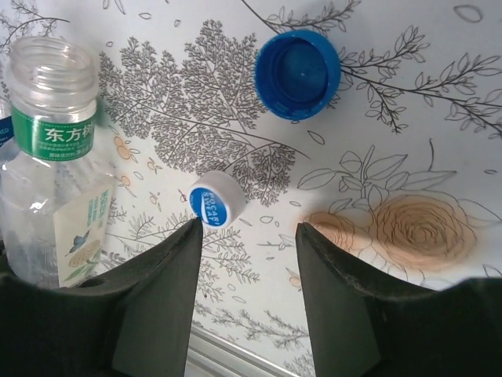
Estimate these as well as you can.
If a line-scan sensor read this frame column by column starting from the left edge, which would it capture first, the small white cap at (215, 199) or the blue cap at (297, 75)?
the small white cap

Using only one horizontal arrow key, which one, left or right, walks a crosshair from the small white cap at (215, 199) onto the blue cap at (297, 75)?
right

